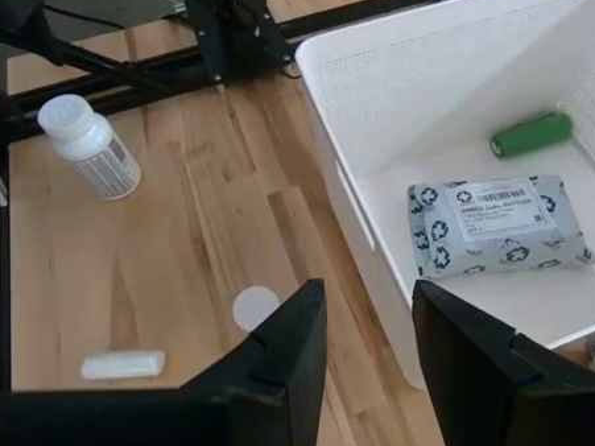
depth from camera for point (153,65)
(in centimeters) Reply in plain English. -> Measured from the camera, point (153,65) is 66.5 cm away.
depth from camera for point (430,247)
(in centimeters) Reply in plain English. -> Measured from the camera, point (430,247) is 45.8 cm away.
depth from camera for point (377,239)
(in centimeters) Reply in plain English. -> Measured from the camera, point (377,239) is 26.8 cm away.
